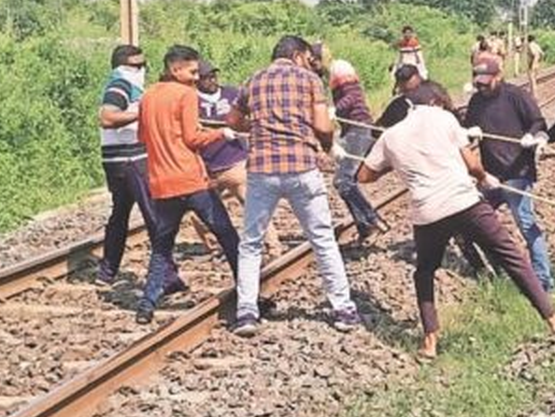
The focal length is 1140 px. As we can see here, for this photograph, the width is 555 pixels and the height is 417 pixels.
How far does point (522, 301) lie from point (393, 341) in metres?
1.01

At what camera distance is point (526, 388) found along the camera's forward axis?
239 inches

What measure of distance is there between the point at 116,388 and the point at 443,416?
6.13 feet

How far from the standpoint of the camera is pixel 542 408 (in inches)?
228

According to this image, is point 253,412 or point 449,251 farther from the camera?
point 449,251

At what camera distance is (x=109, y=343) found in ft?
24.7

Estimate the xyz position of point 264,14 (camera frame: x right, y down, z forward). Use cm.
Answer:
(-45, -707, 4170)

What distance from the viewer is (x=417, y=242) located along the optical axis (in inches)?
274

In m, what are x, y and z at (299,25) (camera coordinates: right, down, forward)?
(0.82, -6.62, 41.26)

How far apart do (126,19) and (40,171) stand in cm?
229

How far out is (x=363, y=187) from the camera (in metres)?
13.1

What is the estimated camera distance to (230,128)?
8.17m

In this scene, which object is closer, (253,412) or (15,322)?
(253,412)

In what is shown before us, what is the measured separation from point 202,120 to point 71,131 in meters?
8.05

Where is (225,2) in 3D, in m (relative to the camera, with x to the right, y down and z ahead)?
(-2.05, -8.23, 46.12)

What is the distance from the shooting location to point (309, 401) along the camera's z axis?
20.1ft

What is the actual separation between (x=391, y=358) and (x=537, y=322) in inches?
39.2

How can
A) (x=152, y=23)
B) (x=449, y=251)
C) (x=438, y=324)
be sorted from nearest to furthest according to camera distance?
(x=438, y=324), (x=449, y=251), (x=152, y=23)

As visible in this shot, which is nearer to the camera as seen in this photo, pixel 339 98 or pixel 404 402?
pixel 404 402

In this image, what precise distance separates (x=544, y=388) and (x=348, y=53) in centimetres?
2607

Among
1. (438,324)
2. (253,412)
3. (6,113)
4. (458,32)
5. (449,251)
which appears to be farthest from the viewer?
(458,32)

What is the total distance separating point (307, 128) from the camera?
7.38 meters

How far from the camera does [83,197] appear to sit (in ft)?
47.1
